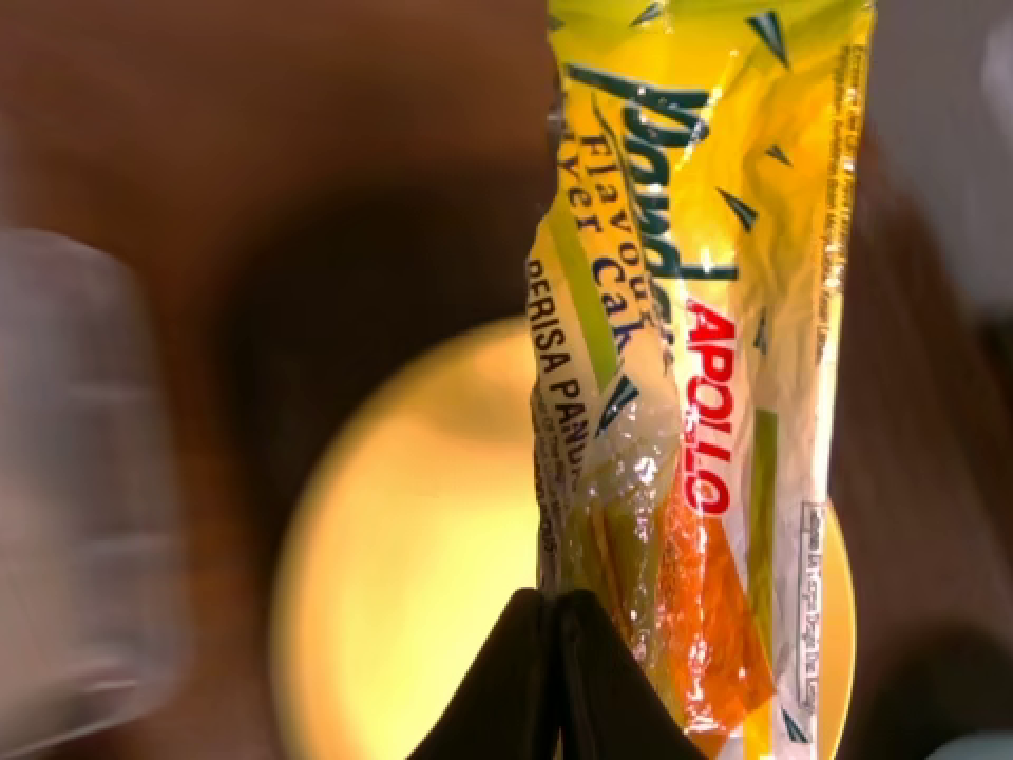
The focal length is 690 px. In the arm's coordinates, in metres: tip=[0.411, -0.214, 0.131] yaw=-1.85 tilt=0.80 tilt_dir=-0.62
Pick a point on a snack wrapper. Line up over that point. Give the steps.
Snack wrapper: at (689, 254)
Going straight down, the gripper lands at: (538, 623)
Error right in the image ~ 0.018 m
Error up in the image ~ 0.053 m
Image right, in the arm's axes = (cos(yaw), sin(yaw)) = (cos(-1.85), sin(-1.85)) = (-0.276, -0.961)
Image up, in the arm's axes = (-sin(yaw), cos(yaw)) = (0.961, -0.276)
Move = error right * image right + error up * image up = 0.018 * (-0.276, -0.961) + 0.053 * (0.961, -0.276) = (0.046, -0.032) m
New position = tip + move = (0.411, -0.214) + (0.046, -0.032) = (0.457, -0.246) m
Length of the move = sqrt(0.046**2 + (-0.032)**2) = 0.056 m
Lined up before the move (within 0.02 m)? 0.056 >= 0.02, so no
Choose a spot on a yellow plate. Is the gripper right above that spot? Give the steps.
Yellow plate: at (410, 539)
Going straight down, the gripper lands at: (538, 623)
Error right in the image ~ 0.000 m
Error up in the image ~ 0.019 m
Image right, in the arm's axes = (cos(yaw), sin(yaw)) = (cos(-1.85), sin(-1.85)) = (-0.276, -0.961)
Image up, in the arm's axes = (-sin(yaw), cos(yaw)) = (0.961, -0.276)
Move = error right * image right + error up * image up = 0.000 * (-0.276, -0.961) + 0.019 * (0.961, -0.276) = (0.018, -0.005) m
New position = tip + move = (0.411, -0.214) + (0.018, -0.005) = (0.429, -0.219) m
Length of the move = sqrt(0.018**2 + (-0.005)**2) = 0.019 m
Lined up (within 0.02 m)? 0.019 < 0.02, so yes
